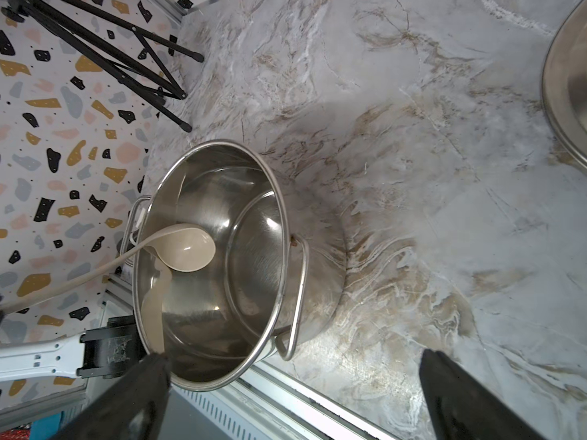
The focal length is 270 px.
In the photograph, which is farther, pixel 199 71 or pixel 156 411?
pixel 199 71

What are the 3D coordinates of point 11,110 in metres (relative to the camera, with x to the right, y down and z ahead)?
(-0.593, -0.215, 0.569)

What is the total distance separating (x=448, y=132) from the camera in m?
0.34

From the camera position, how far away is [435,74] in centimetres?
35.9

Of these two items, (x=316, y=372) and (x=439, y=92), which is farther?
(x=316, y=372)

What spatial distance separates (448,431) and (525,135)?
0.34m

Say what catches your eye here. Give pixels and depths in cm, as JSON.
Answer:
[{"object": "bare pot", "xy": [252, 223], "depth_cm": 49.2}]

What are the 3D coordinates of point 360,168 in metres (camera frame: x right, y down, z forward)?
(0.101, -0.074, 0.401)

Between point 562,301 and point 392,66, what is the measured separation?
0.34 m

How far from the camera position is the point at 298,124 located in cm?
47.7

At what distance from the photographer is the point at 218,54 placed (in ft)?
2.11

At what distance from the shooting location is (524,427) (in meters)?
0.06

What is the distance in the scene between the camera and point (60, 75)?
619 mm

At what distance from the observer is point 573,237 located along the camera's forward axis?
264mm

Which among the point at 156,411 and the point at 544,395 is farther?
the point at 544,395

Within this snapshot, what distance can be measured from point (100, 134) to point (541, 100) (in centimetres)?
88.1

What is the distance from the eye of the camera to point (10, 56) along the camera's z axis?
55.4 cm

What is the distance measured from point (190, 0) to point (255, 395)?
0.93 meters
